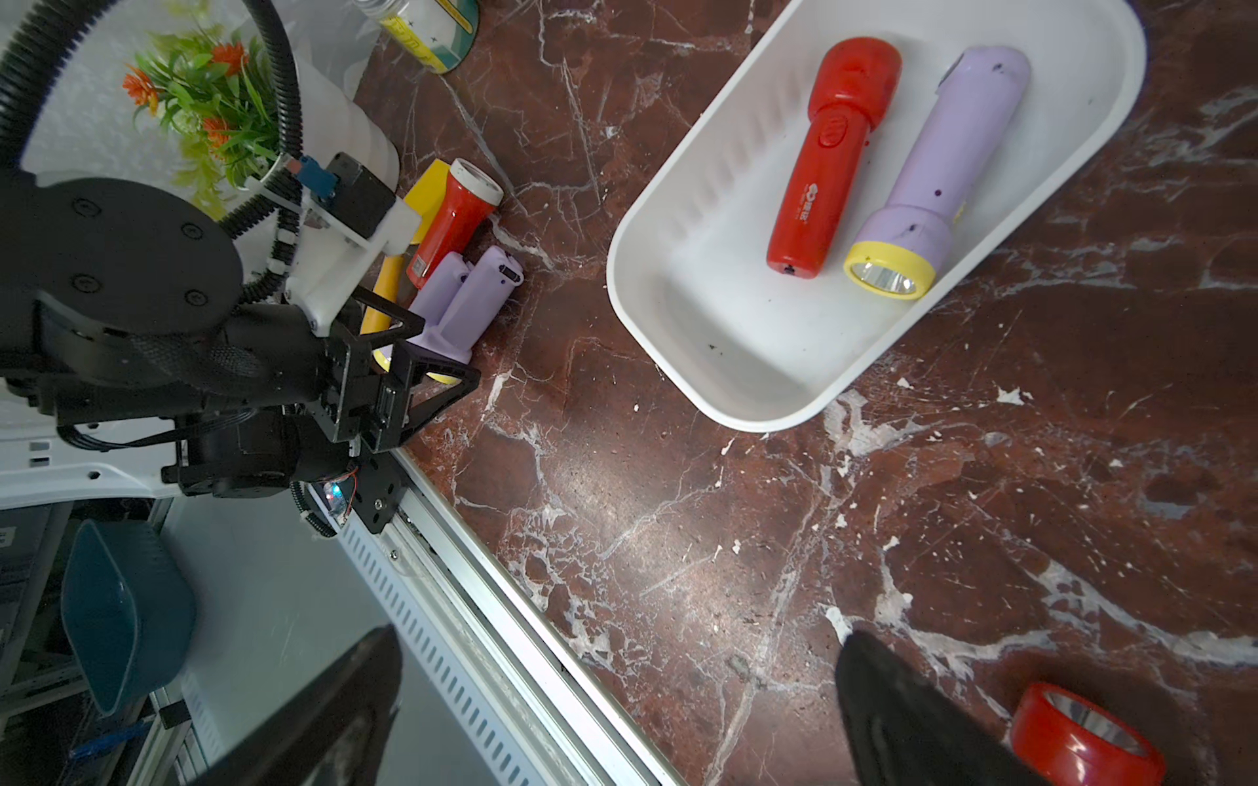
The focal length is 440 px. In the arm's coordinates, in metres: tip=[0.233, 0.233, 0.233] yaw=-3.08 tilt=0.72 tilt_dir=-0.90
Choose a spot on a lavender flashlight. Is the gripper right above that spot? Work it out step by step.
Lavender flashlight: at (901, 247)
Where the gripper would land: (768, 511)
Offset right in the picture ≈ 0.079 m
Offset up in the picture ≈ 0.136 m
Picture right, in the arm's axes = (cos(yaw), sin(yaw)) = (cos(-3.08), sin(-3.08)) = (-0.998, -0.062)
Picture up, in the arm's axes = (-sin(yaw), cos(yaw)) = (0.062, -0.998)
Move = offset right × picture right + offset up × picture up = 0.079 × (-0.998, -0.062) + 0.136 × (0.062, -0.998) = (-0.070, -0.141) m
Target = tip + move = (0.233, 0.233) + (-0.070, -0.141) = (0.163, 0.092) m
Length of the move = √((-0.070)² + (-0.141)²) = 0.157 m
Lined up (within 0.02 m)? 0.157 ≥ 0.02, so no
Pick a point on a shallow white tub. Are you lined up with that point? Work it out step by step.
Shallow white tub: at (762, 342)
Where the gripper would land: (768, 511)
Offset right in the picture ≈ 0.001 m
Offset up in the picture ≈ 0.106 m
Picture right, in the arm's axes = (cos(yaw), sin(yaw)) = (cos(-3.08), sin(-3.08)) = (-0.998, -0.062)
Picture up, in the arm's axes = (-sin(yaw), cos(yaw)) = (0.062, -0.998)
Move = offset right × picture right + offset up × picture up = 0.001 × (-0.998, -0.062) + 0.106 × (0.062, -0.998) = (0.006, -0.106) m
Target = tip + move = (0.233, 0.233) + (0.006, -0.106) = (0.239, 0.127) m
Length of the move = √(0.006² + (-0.106)²) = 0.106 m
Lined up (within 0.02 m)? 0.106 ≥ 0.02, so no
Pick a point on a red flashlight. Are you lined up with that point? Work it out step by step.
Red flashlight: at (858, 77)
Where the gripper would land: (768, 511)
Offset right in the picture ≈ 0.063 m
Offset up in the picture ≈ 0.233 m
Picture right, in the arm's axes = (cos(yaw), sin(yaw)) = (cos(-3.08), sin(-3.08)) = (-0.998, -0.062)
Picture up, in the arm's axes = (-sin(yaw), cos(yaw)) = (0.062, -0.998)
Move = offset right × picture right + offset up × picture up = 0.063 × (-0.998, -0.062) + 0.233 × (0.062, -0.998) = (-0.048, -0.236) m
Target = tip + move = (0.233, 0.233) + (-0.048, -0.236) = (0.185, -0.003) m
Length of the move = √((-0.048)² + (-0.236)²) = 0.241 m
Lined up (within 0.02 m)? 0.241 ≥ 0.02, so no
